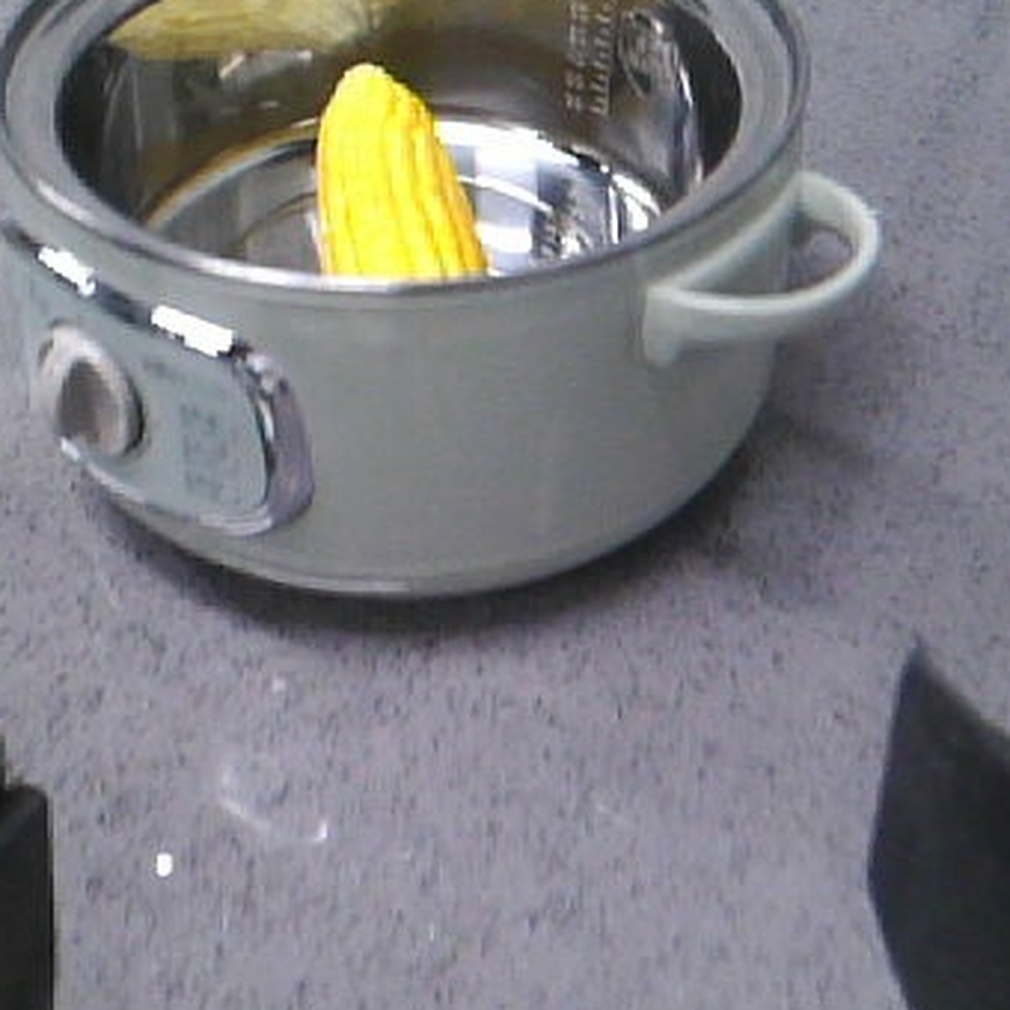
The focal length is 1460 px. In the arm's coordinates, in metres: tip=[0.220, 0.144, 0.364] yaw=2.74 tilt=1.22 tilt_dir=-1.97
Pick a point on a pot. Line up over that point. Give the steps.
Pot: at (331, 435)
Spot straight below the gripper: below the picture
Offset right in the picture: about -0.032 m
Offset up in the picture: about 0.216 m
Picture right, in the arm's axes = (cos(yaw), sin(yaw)) = (cos(2.74), sin(2.74)) = (-0.920, 0.391)
Picture up, in the arm's axes = (-sin(yaw), cos(yaw)) = (-0.391, -0.920)
Move = offset right * picture right + offset up * picture up = -0.032 * (-0.920, 0.391) + 0.216 * (-0.391, -0.920) = (-0.055, -0.211) m
Target = tip + move = (0.220, 0.144) + (-0.055, -0.211) = (0.165, -0.067) m
Distance to move = sqrt((-0.055)^2 + (-0.211)^2) = 0.218 m
Lined up to begin with (within 0.02 m)? 0.218 >= 0.02, so no
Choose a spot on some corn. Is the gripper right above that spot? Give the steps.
Corn: at (396, 218)
Spot straight below the gripper: below the picture
Offset right in the picture: about -0.015 m
Offset up in the picture: about 0.307 m
Picture right, in the arm's axes = (cos(yaw), sin(yaw)) = (cos(2.74), sin(2.74)) = (-0.920, 0.391)
Picture up, in the arm's axes = (-sin(yaw), cos(yaw)) = (-0.391, -0.920)
Move = offset right * picture right + offset up * picture up = -0.015 * (-0.920, 0.391) + 0.307 * (-0.391, -0.920) = (-0.106, -0.288) m
Target = tip + move = (0.220, 0.144) + (-0.106, -0.288) = (0.114, -0.144) m
Distance to move = sqrt((-0.106)^2 + (-0.288)^2) = 0.307 m
Lined up (within 0.02 m)? 0.307 >= 0.02, so no
